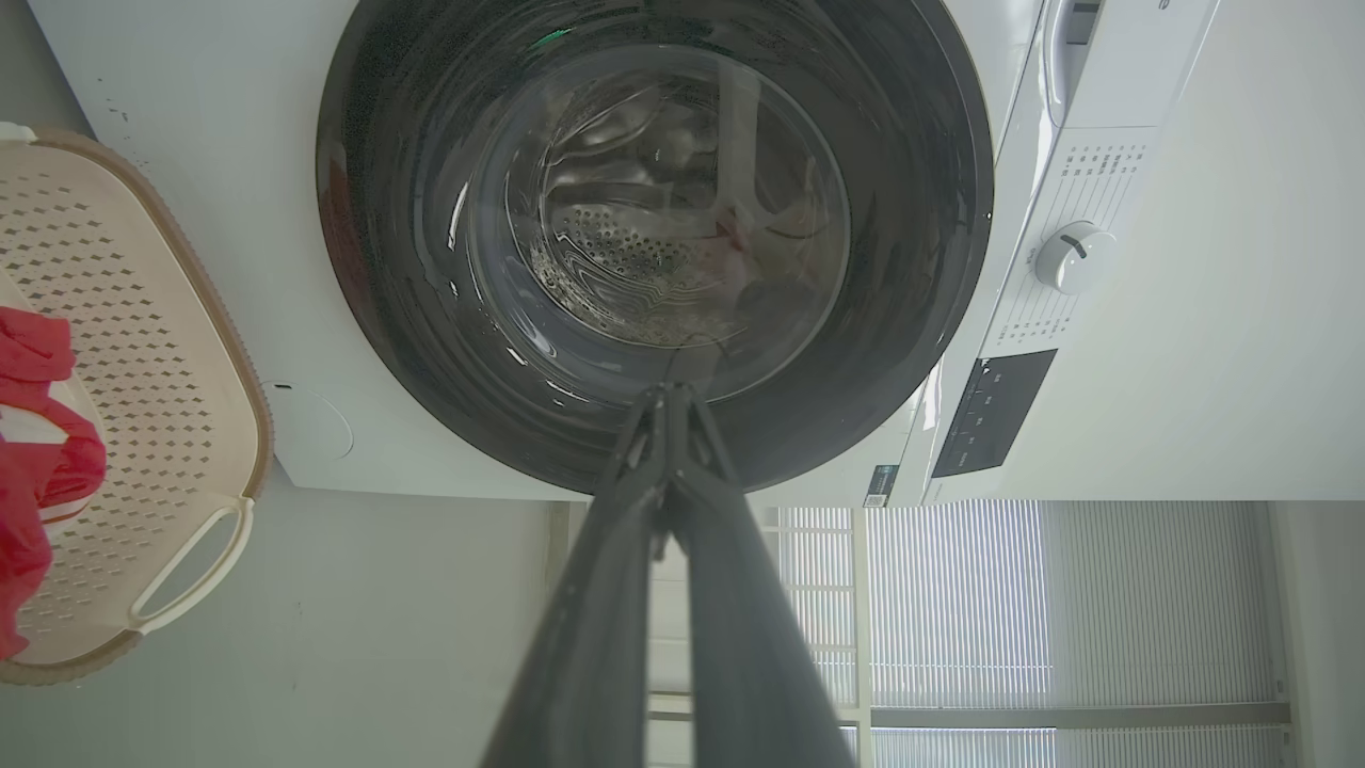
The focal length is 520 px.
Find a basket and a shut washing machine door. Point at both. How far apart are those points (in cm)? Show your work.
Basket: pixel (150, 352), depth ≈ 40.7 cm
Shut washing machine door: pixel (405, 214), depth ≈ 39.4 cm
Gap in the image plane ≈ 24.4 cm
Depth gap = 40.7 − 39.4 = 1.3 cm
Total distance = √(gap in the image plane² + depth gap²) = √(24.4² + 1.3²) = 24.4 cm
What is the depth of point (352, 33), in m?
0.33
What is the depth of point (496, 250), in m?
0.46
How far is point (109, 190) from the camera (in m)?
0.33
